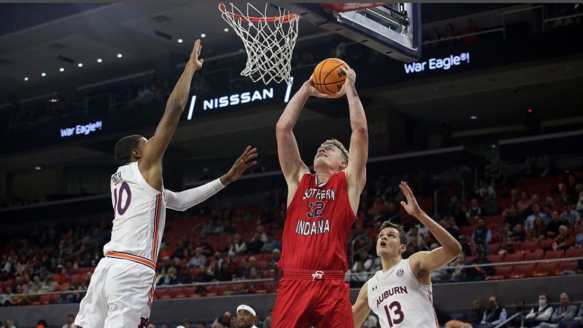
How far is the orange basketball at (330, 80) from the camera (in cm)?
562.1
